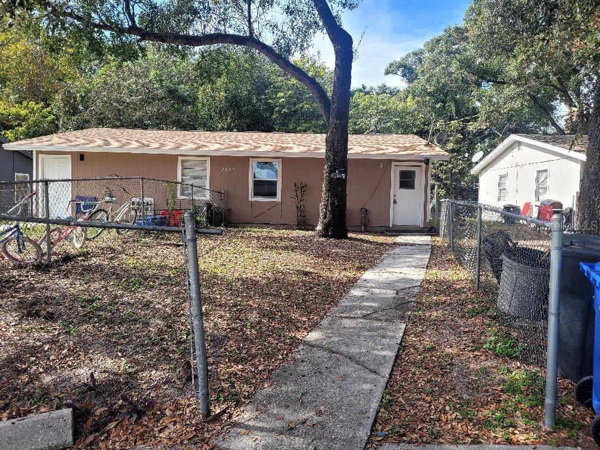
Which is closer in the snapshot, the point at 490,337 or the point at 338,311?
the point at 490,337

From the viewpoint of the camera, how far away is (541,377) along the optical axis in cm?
340

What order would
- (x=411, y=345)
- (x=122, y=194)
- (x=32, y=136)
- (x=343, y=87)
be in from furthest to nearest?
1. (x=32, y=136)
2. (x=122, y=194)
3. (x=343, y=87)
4. (x=411, y=345)

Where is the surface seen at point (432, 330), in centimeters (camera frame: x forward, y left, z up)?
(454, -137, -109)

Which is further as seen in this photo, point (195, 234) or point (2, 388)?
point (2, 388)

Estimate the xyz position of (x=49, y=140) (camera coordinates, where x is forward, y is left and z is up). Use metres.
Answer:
(13.66, 7.80, 2.62)

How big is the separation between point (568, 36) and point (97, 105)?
842 inches

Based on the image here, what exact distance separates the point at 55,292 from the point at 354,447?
4.46 meters

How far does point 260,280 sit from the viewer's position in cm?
653

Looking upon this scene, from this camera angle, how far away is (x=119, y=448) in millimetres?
2613

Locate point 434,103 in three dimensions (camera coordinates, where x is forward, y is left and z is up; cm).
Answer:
(2802, -862, 778)

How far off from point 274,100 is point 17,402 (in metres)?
25.1

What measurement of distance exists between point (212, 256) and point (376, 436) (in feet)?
19.4

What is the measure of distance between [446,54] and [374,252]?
2006 centimetres

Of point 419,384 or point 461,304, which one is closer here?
point 419,384

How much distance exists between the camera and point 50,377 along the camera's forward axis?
3.44 metres

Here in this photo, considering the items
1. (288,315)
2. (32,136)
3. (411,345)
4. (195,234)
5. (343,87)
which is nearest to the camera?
(195,234)

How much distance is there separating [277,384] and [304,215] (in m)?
10.6

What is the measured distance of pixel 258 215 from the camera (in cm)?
1405

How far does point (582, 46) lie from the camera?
9461mm

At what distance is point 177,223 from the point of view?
37.6 ft

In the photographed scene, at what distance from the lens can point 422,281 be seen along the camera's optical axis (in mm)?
6707

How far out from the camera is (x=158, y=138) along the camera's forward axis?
49.3 ft
